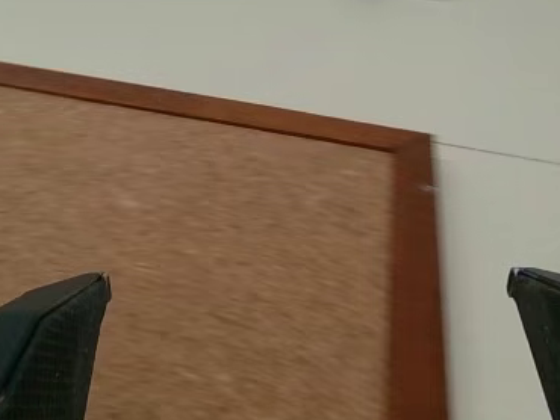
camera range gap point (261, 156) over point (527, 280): 5.8 inches
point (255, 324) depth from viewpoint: 7.0 inches
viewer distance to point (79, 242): 7.7 inches
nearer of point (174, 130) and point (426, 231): point (426, 231)
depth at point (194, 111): 10.5 inches
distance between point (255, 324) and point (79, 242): 2.6 inches
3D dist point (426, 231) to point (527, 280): 4.8 inches
